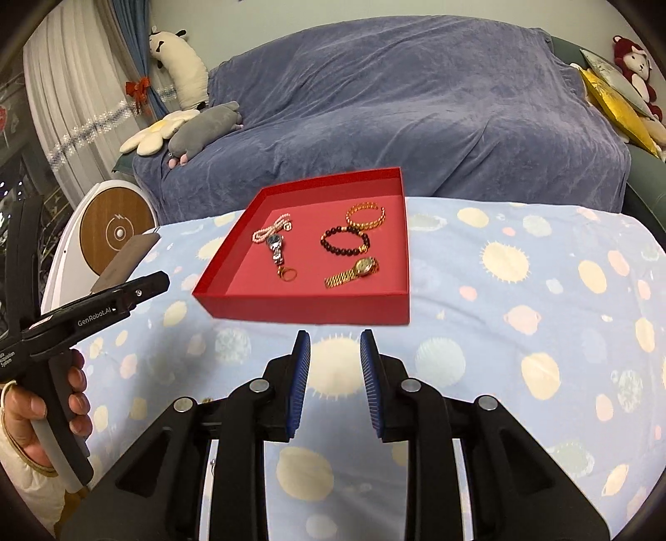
the spot at column 213, row 138 depth estimate (millimetres) = 1055
sensor-to-tray seen at column 308, row 310 distance (millimetres) = 242
the spot at column 132, row 399 or the spot at column 316, row 104 in front = spot at column 132, row 399
the spot at column 262, row 300 depth value (millimetres) = 243
depth to the spot at column 457, row 324 (millimetres) = 222
camera depth of the spot at column 192, row 184 (millimetres) = 963
